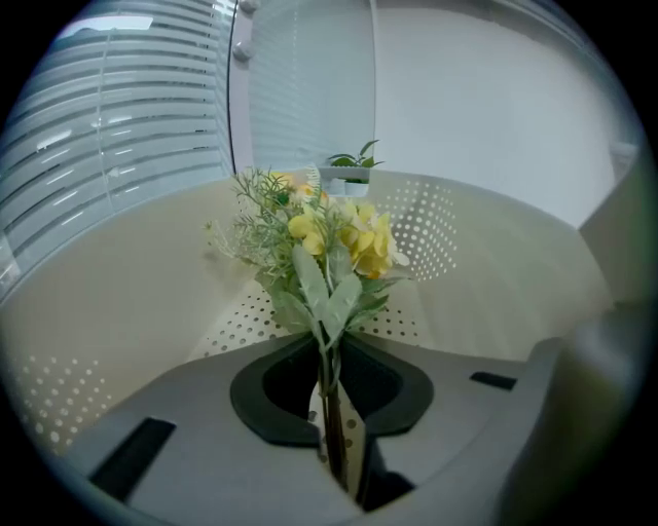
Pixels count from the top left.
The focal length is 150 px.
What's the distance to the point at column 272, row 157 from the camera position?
241 mm
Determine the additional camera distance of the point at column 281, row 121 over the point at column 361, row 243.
115 mm
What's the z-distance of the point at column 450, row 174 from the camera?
929 mm
